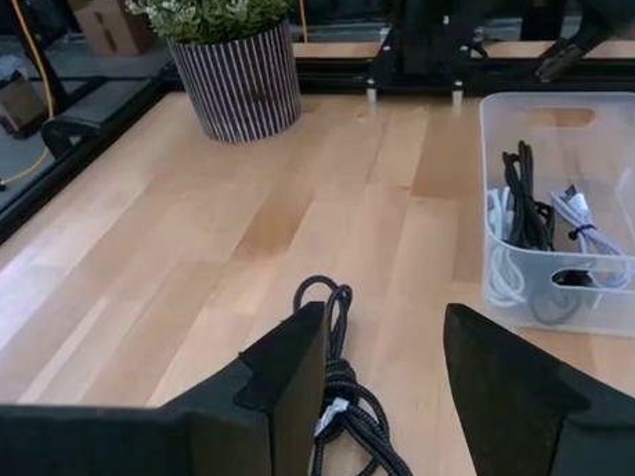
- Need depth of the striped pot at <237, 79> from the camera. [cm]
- 49.2 centimeters
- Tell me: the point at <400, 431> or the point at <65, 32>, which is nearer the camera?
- the point at <400, 431>
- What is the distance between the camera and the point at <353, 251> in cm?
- 38.5 centimeters
